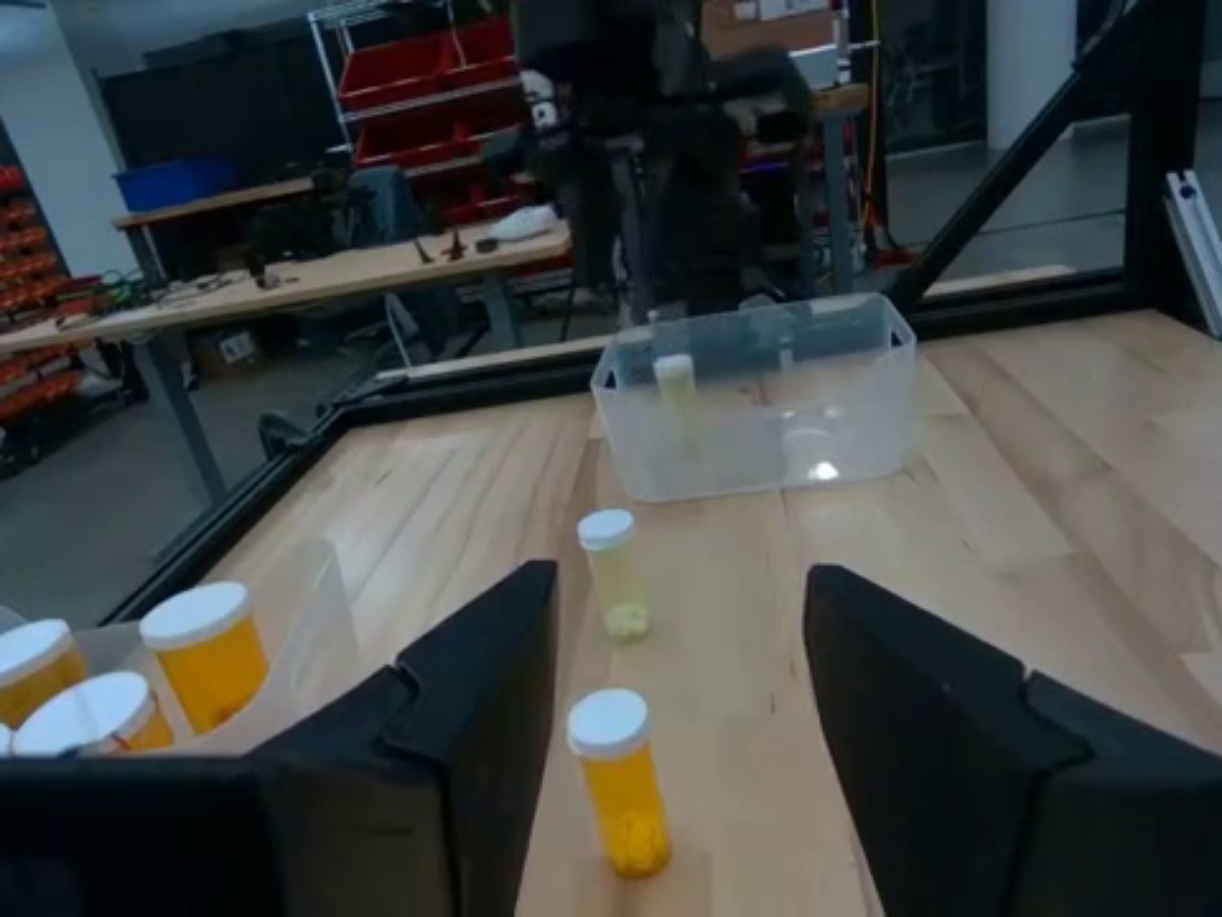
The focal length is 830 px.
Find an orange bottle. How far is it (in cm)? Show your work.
Pixel: (617, 780)
Endpoints: (587, 788), (655, 777)
Size in the image = √((655 - 587)² + (788 - 777)²) = 69 px
Physical size ≈ 2.2 cm
Depth = focal length · physical size / size in the image = 830 · 2.2 / 69 = 26.5 cm
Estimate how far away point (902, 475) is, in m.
0.504
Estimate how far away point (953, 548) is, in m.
0.423
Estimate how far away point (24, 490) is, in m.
3.631
